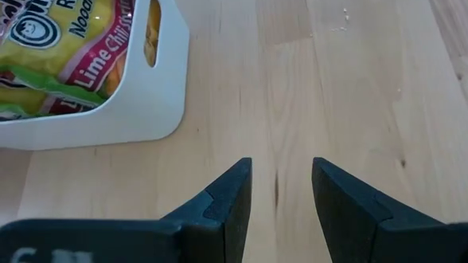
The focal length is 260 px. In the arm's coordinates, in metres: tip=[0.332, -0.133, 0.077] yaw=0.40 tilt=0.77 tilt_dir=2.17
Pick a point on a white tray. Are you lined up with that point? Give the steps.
White tray: at (126, 112)
Spot straight below the gripper: (294, 193)
Offset right in the picture ≈ -0.099 m
Offset up in the picture ≈ 0.044 m
Picture right, in the arm's axes = (cos(yaw), sin(yaw)) = (cos(0.40), sin(0.40)) = (0.921, 0.389)
Picture up, in the arm's axes = (-sin(yaw), cos(yaw)) = (-0.389, 0.921)
Move = offset right × picture right + offset up × picture up = -0.099 × (0.921, 0.389) + 0.044 × (-0.389, 0.921) = (-0.108, 0.002) m
Goal = tip + move = (0.332, -0.133) + (-0.108, 0.002) = (0.224, -0.131) m
Length of the move = √((-0.108)² + 0.002²) = 0.108 m
Lined up (within 0.02 m)? 0.108 ≥ 0.02, so no
